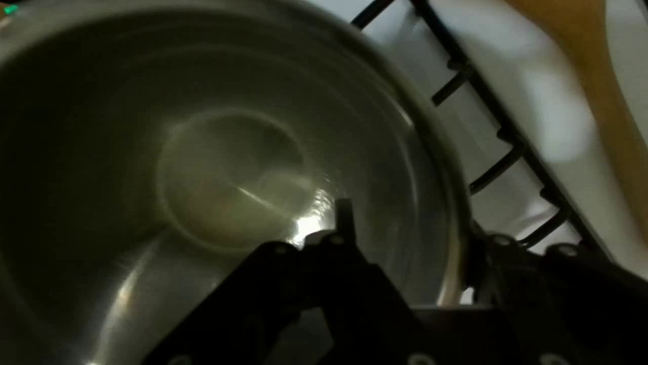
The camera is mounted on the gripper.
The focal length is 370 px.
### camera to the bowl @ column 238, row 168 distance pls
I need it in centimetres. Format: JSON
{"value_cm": 19.8}

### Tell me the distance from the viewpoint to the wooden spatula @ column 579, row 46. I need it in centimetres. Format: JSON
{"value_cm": 21.5}

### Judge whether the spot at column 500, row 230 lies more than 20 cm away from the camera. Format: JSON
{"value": true}

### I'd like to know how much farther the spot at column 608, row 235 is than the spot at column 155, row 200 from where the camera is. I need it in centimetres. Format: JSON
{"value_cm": 8.0}

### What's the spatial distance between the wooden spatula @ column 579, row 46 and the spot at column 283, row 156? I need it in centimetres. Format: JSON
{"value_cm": 18.2}

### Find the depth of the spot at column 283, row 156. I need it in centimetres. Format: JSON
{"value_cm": 19.7}

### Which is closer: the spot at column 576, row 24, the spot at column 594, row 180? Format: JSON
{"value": "spot at column 576, row 24"}

